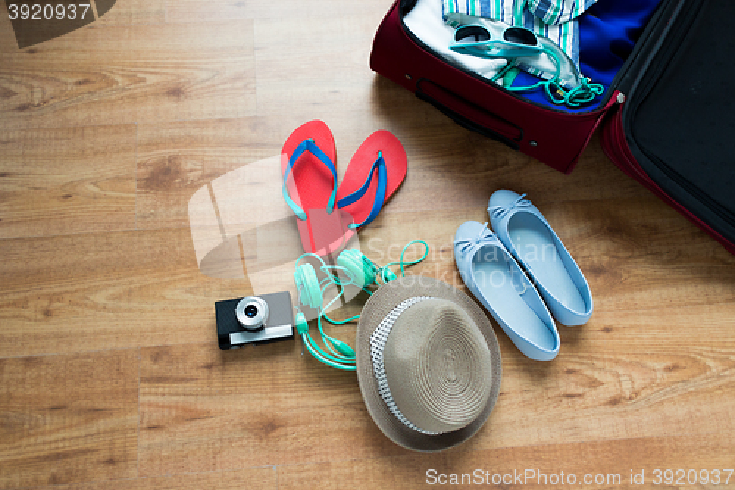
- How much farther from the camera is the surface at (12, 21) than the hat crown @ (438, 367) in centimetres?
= 21
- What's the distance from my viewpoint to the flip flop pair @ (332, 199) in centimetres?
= 98
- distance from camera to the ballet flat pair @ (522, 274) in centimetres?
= 99
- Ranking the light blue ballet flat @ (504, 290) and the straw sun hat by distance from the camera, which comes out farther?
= light blue ballet flat
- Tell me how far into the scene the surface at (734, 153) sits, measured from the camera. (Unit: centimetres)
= 93
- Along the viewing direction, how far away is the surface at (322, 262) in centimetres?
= 98
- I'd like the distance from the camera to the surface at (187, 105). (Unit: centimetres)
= 102
